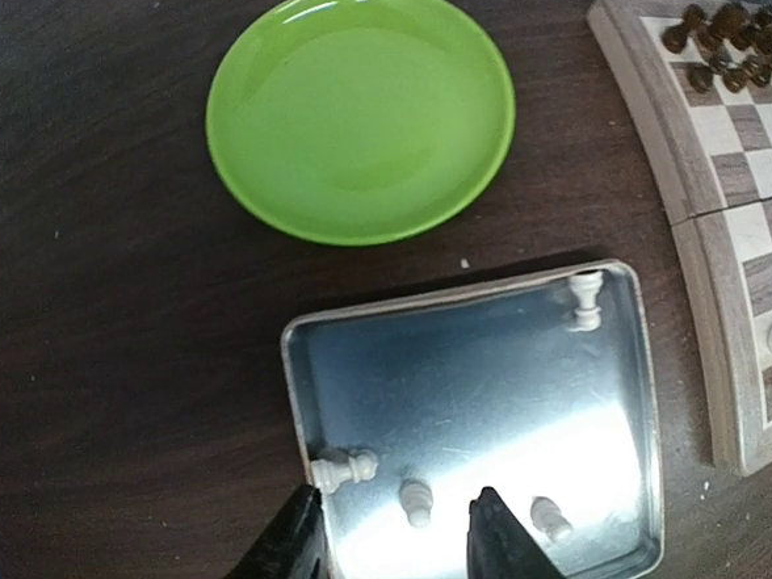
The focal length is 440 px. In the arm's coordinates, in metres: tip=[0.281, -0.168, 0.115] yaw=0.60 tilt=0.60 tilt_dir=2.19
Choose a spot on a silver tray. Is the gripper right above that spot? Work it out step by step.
Silver tray: pixel (471, 386)
Going straight down, the gripper lands at: (398, 432)
Offset right in the image ≈ 0.034 m
Offset up in the image ≈ 0.021 m
Image right, in the arm's axes = (cos(yaw), sin(yaw)) = (cos(0.60), sin(0.60)) = (0.825, 0.565)
Image up, in the arm's axes = (-sin(yaw), cos(yaw)) = (-0.565, 0.825)
Move = offset right · image right + offset up · image up = 0.034 · (0.825, 0.565) + 0.021 · (-0.565, 0.825) = (0.016, 0.037) m
Target = tip + move = (0.281, -0.168) + (0.016, 0.037) = (0.297, -0.131) m
Length of the move = √(0.016² + 0.037²) = 0.040 m
Lined up (within 0.02 m)? 0.040 ≥ 0.02, so no
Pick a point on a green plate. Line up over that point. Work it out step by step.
Green plate: pixel (360, 104)
Going straight down, the gripper lands at: (398, 432)
Offset right in the image ≈ -0.020 m
Offset up in the image ≈ 0.159 m
Image right, in the arm's axes = (cos(yaw), sin(yaw)) = (cos(0.60), sin(0.60)) = (0.825, 0.565)
Image up, in the arm's axes = (-sin(yaw), cos(yaw)) = (-0.565, 0.825)
Move = offset right · image right + offset up · image up = -0.020 · (0.825, 0.565) + 0.159 · (-0.565, 0.825) = (-0.106, 0.120) m
Target = tip + move = (0.281, -0.168) + (-0.106, 0.120) = (0.175, -0.048) m
Length of the move = √((-0.106)² + 0.120²) = 0.160 m
Already lined up (within 0.02 m)? 0.160 ≥ 0.02, so no
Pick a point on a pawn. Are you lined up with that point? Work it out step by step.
Pawn: pixel (675, 36)
Going straight down, the gripper lands at: (398, 432)
Offset right in the image ≈ 0.156 m
Offset up in the image ≈ 0.203 m
Image right, in the arm's axes = (cos(yaw), sin(yaw)) = (cos(0.60), sin(0.60)) = (0.825, 0.565)
Image up, in the arm's axes = (-sin(yaw), cos(yaw)) = (-0.565, 0.825)
Move = offset right · image right + offset up · image up = 0.156 · (0.825, 0.565) + 0.203 · (-0.565, 0.825) = (0.014, 0.256) m
Target = tip + move = (0.281, -0.168) + (0.014, 0.256) = (0.295, 0.088) m
Length of the move = √(0.014² + 0.256²) = 0.256 m
Lined up (within 0.02 m)? 0.256 ≥ 0.02, so no
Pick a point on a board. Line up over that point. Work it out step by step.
Board: pixel (722, 150)
Going straight down, the gripper lands at: (398, 432)
Offset right in the image ≈ 0.177 m
Offset up in the image ≈ 0.138 m
Image right, in the arm's axes = (cos(yaw), sin(yaw)) = (cos(0.60), sin(0.60)) = (0.825, 0.565)
Image up, in the arm's axes = (-sin(yaw), cos(yaw)) = (-0.565, 0.825)
Move = offset right · image right + offset up · image up = 0.177 · (0.825, 0.565) + 0.138 · (-0.565, 0.825) = (0.068, 0.214) m
Target = tip + move = (0.281, -0.168) + (0.068, 0.214) = (0.349, 0.046) m
Length of the move = √(0.068² + 0.214²) = 0.225 m
Already lined up (within 0.02 m)? 0.225 ≥ 0.02, so no
